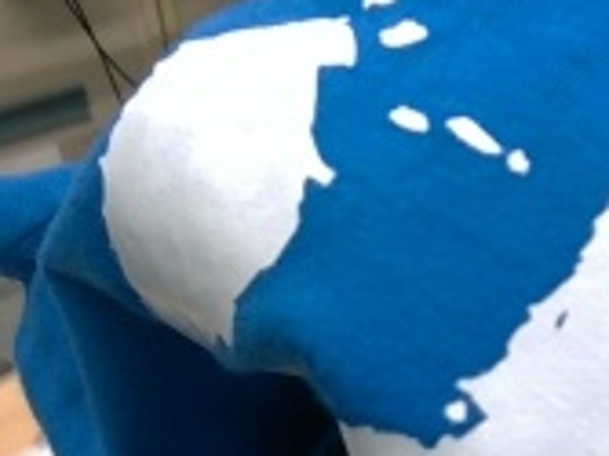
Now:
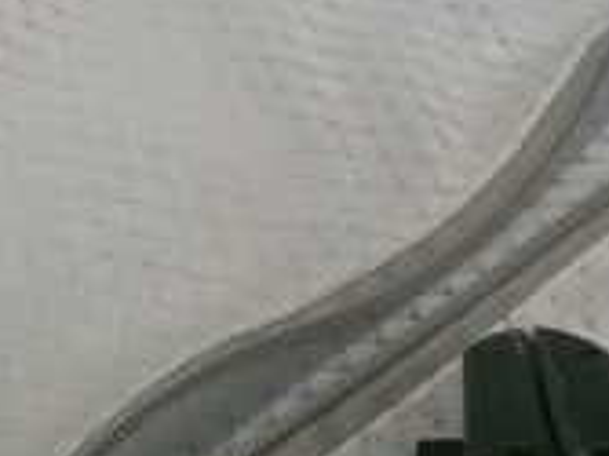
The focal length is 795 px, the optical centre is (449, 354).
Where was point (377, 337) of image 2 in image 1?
out of view
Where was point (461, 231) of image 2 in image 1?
out of view
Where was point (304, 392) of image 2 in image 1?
out of view
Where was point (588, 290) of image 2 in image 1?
out of view
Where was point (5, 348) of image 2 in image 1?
out of view
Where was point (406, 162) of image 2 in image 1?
out of view
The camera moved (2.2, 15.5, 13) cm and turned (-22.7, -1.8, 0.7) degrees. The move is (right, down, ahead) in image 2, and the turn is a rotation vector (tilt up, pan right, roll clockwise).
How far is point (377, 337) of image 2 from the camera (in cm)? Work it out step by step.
In image 1: out of view, so can't triangulate
Estimated depth ≈ 11.0 cm
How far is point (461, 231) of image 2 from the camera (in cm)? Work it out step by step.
In image 1: out of view, so can't triangulate
Estimated depth ≈ 12.2 cm
